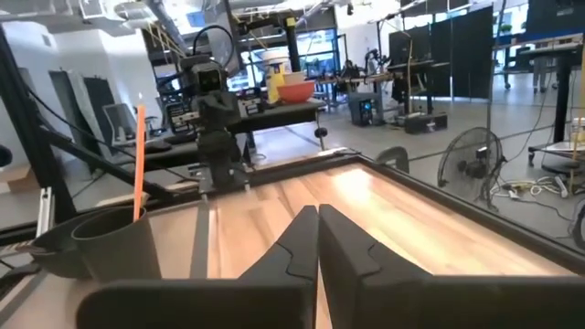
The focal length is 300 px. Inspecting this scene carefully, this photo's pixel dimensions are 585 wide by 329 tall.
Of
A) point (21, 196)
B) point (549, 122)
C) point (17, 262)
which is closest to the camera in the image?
point (17, 262)

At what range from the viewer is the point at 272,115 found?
40.61 inches

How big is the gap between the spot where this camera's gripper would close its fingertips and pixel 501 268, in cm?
35.8

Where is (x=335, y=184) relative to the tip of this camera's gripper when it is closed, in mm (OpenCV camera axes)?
(95, 22, 574)

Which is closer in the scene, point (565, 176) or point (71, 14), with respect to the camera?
point (565, 176)

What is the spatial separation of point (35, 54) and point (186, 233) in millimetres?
6030

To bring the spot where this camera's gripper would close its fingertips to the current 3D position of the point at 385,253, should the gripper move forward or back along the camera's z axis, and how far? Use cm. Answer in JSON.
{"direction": "back", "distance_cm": 4.2}

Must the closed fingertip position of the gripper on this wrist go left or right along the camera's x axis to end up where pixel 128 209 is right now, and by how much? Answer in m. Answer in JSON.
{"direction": "left", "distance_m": 0.214}

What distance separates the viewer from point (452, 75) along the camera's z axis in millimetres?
5279

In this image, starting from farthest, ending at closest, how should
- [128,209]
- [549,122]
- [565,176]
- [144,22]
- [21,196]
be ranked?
1. [144,22]
2. [21,196]
3. [549,122]
4. [565,176]
5. [128,209]

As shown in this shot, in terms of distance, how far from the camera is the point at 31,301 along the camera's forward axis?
0.431 metres

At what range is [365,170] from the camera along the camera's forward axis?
73.6cm

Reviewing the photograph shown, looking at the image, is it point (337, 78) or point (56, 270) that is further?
point (337, 78)

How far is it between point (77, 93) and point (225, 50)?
195.75 inches

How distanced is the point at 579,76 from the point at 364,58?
3383 millimetres

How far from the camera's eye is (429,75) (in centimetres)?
470.6

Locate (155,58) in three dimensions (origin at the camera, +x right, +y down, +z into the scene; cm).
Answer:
(-239.7, -192.0, 524.6)

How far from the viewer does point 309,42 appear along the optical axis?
5685 mm

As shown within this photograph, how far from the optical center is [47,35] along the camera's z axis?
486.0cm

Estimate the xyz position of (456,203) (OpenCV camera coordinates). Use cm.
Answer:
(27.7, 6.1, 48.9)

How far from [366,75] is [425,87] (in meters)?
1.011

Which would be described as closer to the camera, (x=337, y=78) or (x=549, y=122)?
(x=549, y=122)

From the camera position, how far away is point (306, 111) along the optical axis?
3.442ft

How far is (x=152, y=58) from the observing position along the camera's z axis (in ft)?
17.100

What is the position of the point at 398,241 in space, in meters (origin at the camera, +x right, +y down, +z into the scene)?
(0.159, 0.111, 0.434)

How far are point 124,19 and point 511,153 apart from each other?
574.4 cm

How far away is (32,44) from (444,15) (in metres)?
6.859
